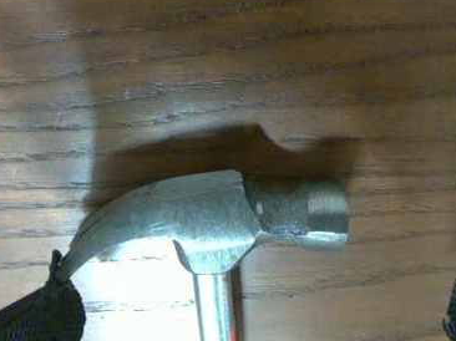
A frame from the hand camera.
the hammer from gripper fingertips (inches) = 1
